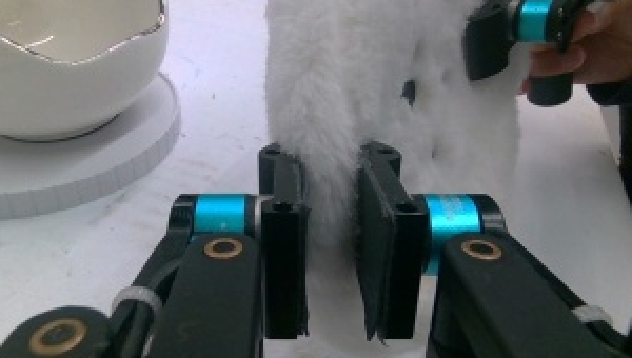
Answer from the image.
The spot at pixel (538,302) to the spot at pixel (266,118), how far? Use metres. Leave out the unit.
0.278
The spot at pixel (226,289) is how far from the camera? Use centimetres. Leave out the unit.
6.3
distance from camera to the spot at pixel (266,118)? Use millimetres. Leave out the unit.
326
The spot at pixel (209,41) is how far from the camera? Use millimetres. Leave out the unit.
436
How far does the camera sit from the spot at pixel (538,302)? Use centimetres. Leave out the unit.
6.2
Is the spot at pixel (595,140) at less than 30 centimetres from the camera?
no
